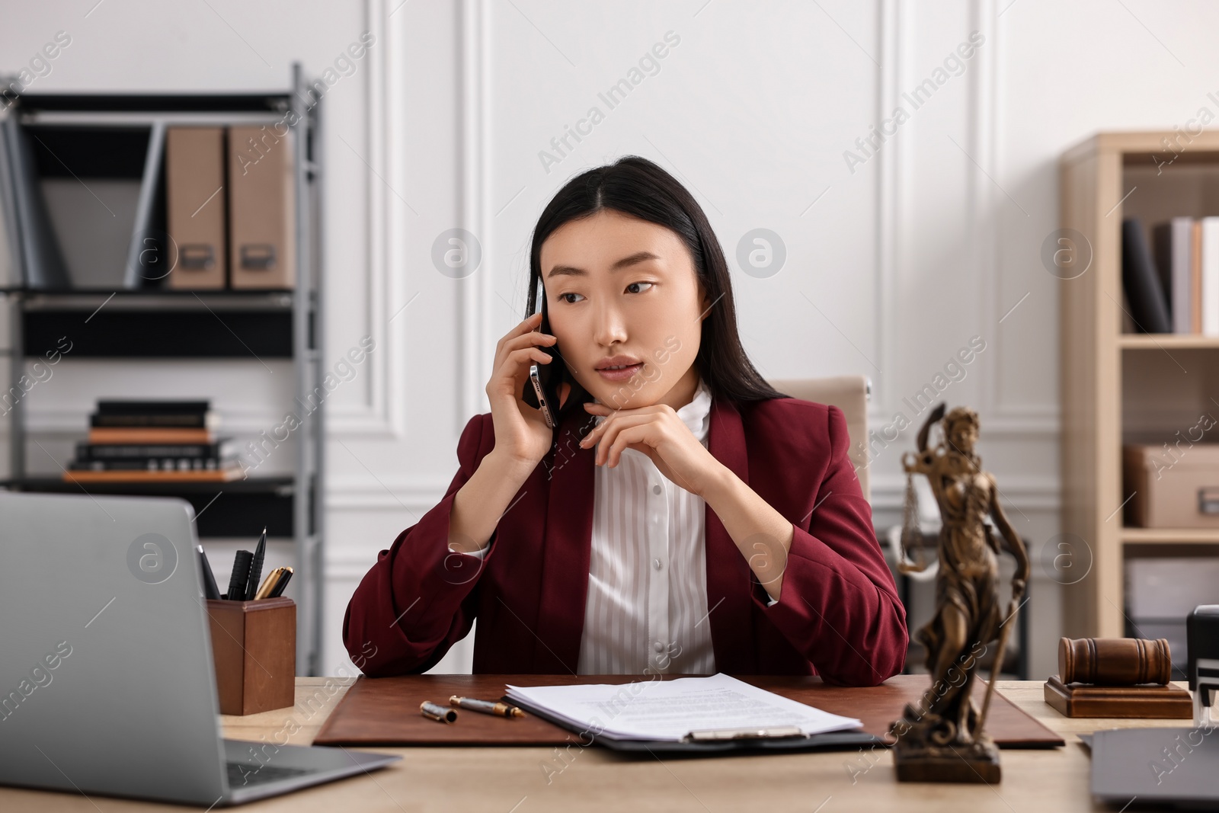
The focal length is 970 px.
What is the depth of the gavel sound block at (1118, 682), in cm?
104.6
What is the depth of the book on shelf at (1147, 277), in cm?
260.4
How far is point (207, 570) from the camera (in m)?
1.07
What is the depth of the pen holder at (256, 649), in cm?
103.7
